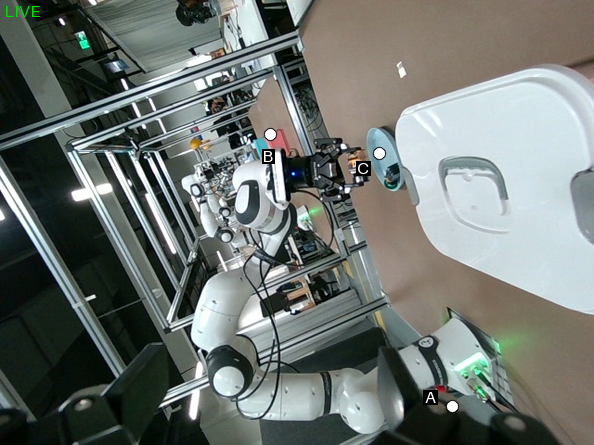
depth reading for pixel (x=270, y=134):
2648mm
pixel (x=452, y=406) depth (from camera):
105mm
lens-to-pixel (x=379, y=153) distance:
1037mm
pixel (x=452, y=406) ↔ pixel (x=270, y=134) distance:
2654mm
